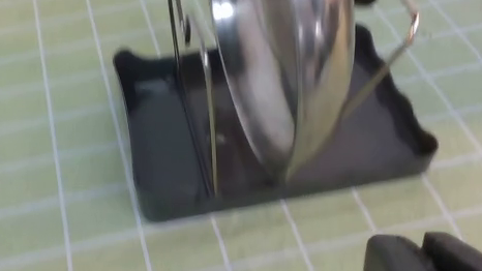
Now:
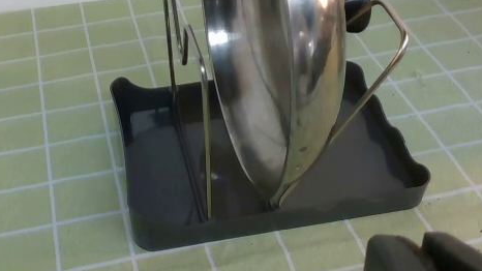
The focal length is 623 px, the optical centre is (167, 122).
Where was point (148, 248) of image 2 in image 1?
[155, 220]
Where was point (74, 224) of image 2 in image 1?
[81, 198]
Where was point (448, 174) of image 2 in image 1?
[456, 139]
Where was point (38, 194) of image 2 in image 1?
[44, 169]
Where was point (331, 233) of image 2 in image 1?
[337, 202]
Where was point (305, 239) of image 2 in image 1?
[311, 209]
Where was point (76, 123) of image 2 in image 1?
[79, 93]
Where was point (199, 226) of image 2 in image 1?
[205, 200]
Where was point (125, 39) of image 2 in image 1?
[126, 1]
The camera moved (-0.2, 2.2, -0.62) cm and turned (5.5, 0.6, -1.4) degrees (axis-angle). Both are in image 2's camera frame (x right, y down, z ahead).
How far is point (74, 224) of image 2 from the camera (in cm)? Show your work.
In image 1: (81, 198)
Lens distortion: small
Corrected for the turn = (81, 198) rotated by (-5.5, -0.6, 1.4) degrees = (70, 258)
Shift in y = 258 - 224 = 34 px
Pixels from centre = 258 - 122 = 136 px
Depth = (focal length * move down - pixels from centre * move ahead) / shift = (623 * 2.2 - 136 * (-0.62)) / 34 = (1370.6 - (-84.32)) / 34 = 1454.92 / 34 = 42.8 cm
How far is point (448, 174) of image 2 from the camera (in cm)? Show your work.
In image 1: (456, 139)
Lens distortion: small
Corrected for the turn = (456, 139) rotated by (-5.5, -0.6, 1.4) degrees = (449, 206)
Shift in y = 206 - 174 = 32 px
Pixels from centre = 206 - 122 = 84 px
Depth = (focal length * move down - pixels from centre * move ahead) / shift = (623 * 2.2 - 84 * (-0.62)) / 32 = (1370.6 - (-52.08)) / 32 = 1422.68 / 32 = 44.5 cm
